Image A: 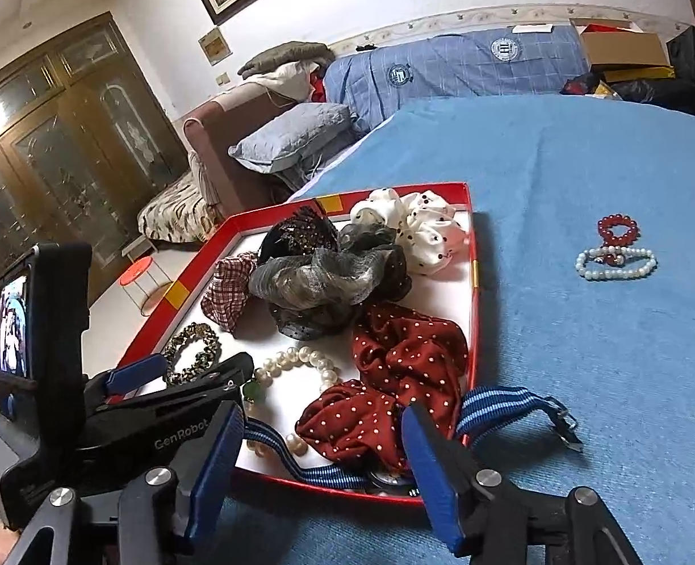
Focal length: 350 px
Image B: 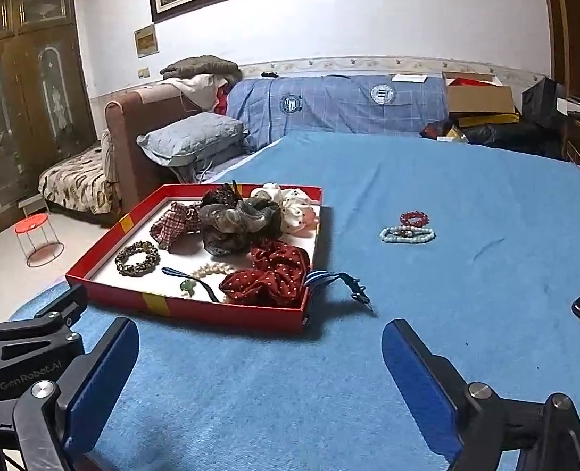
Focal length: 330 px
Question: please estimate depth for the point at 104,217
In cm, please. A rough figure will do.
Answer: Approximately 214 centimeters.

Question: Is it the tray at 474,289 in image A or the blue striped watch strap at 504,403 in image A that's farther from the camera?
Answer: That's the tray.

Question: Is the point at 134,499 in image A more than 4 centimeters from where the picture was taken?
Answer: yes

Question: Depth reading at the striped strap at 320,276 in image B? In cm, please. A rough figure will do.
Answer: 29 centimeters.

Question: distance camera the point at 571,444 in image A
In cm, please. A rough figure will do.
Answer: Its depth is about 13 centimeters.

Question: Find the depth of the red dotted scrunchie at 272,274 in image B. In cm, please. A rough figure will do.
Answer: It's 29 centimeters away.

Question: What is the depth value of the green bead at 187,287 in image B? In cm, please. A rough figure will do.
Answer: Depth: 32 centimeters.

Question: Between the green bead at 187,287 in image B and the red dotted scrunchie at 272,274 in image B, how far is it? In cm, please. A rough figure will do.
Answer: ~9 centimeters

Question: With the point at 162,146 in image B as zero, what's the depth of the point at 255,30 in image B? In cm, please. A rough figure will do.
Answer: About 34 centimeters.

